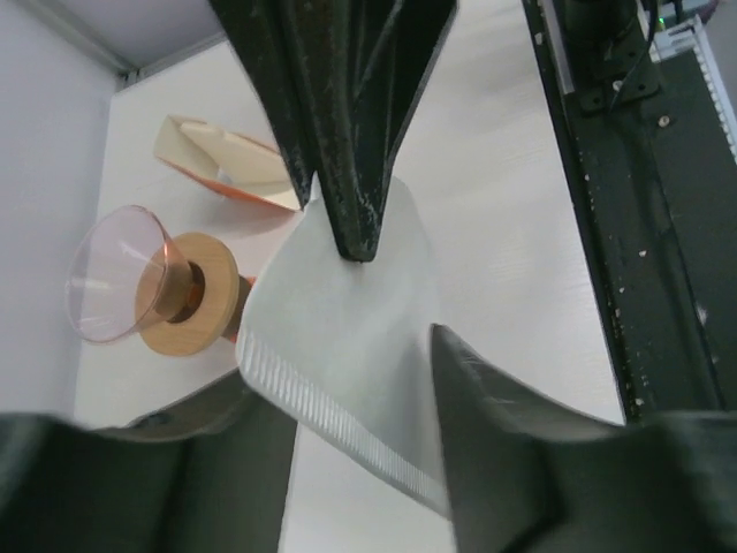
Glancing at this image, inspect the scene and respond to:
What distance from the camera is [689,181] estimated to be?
39.9 centimetres

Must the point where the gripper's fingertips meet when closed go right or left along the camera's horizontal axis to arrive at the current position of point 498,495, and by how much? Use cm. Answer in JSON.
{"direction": "right", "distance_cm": 2.2}

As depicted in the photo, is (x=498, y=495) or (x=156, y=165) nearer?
(x=498, y=495)

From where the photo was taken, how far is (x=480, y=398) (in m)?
0.087

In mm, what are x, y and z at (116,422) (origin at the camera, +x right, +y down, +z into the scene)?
(-348, 194, 606)

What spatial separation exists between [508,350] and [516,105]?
0.268 meters

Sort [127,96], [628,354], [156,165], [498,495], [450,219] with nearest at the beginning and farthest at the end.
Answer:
1. [498,495]
2. [628,354]
3. [450,219]
4. [156,165]
5. [127,96]

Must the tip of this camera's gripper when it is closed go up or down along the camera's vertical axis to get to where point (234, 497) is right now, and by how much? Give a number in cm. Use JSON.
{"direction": "down", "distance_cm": 1.8}

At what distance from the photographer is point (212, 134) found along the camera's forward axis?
0.517m

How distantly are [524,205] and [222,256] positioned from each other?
302 mm

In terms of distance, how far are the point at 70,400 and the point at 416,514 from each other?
21.28 inches

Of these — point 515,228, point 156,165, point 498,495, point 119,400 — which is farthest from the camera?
point 156,165

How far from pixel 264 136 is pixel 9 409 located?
496 millimetres

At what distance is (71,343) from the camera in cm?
67.6

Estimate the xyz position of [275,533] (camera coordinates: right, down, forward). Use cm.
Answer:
(-2.2, 5.9, 10.4)

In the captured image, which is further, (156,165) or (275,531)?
(156,165)

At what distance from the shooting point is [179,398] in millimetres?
574

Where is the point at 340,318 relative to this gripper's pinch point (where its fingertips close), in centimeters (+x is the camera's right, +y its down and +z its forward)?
(-0.6, -0.8, -4.2)

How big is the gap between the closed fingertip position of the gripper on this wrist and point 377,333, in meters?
0.026

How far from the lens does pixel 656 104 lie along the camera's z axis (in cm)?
42.7

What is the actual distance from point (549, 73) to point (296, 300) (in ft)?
1.655

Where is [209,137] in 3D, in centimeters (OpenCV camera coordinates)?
(-19.2, -16.7, 52.7)

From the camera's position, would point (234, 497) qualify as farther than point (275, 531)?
No

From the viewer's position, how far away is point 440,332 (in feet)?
0.448

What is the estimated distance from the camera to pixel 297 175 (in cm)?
10.3

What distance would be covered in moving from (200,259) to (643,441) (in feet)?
1.411

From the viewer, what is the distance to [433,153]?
51.6cm
